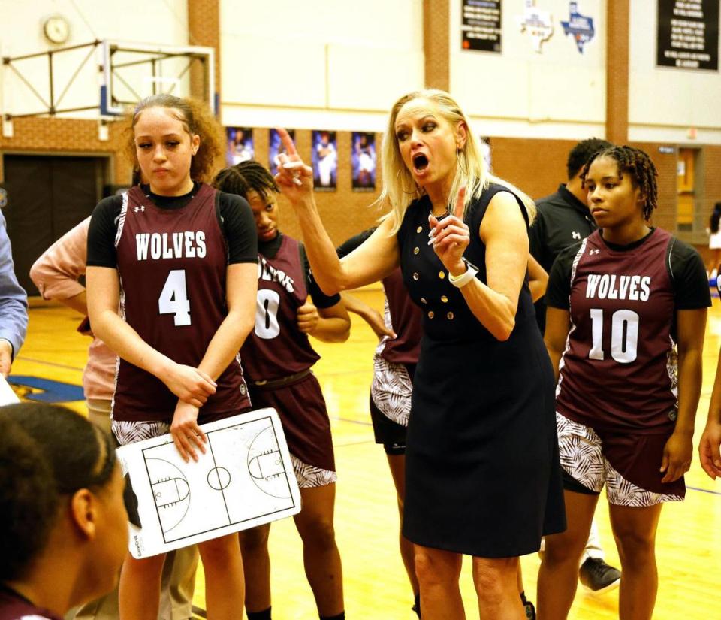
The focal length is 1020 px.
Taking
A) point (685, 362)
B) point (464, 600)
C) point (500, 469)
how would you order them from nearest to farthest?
1. point (500, 469)
2. point (685, 362)
3. point (464, 600)

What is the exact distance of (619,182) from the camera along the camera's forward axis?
338cm

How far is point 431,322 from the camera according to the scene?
109 inches

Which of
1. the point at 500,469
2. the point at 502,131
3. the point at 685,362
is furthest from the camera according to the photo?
the point at 502,131

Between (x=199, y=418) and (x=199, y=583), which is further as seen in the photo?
(x=199, y=583)

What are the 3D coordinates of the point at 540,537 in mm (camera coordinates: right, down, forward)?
(487, 616, 2756)

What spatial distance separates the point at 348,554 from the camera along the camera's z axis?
15.5ft

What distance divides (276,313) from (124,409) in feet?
2.23

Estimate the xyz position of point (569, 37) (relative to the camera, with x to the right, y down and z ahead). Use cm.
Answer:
(451, -586, 2197)

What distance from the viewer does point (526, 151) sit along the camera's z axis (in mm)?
21672

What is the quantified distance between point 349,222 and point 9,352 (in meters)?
17.4

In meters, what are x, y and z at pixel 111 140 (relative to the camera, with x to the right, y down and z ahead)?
(-4.28, -2.91, 17.52)

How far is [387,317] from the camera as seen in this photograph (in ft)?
13.3

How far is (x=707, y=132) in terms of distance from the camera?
79.6 ft

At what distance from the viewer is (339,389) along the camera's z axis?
9461mm

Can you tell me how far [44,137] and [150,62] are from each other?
2.19m

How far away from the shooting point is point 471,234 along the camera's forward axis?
8.87 feet

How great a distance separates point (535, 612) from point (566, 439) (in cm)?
87

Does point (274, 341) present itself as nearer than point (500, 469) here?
No

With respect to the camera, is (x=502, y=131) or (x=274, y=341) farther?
(x=502, y=131)

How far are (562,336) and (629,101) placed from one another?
2063 cm

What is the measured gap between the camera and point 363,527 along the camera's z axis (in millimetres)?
5168

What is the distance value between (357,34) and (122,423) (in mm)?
17308
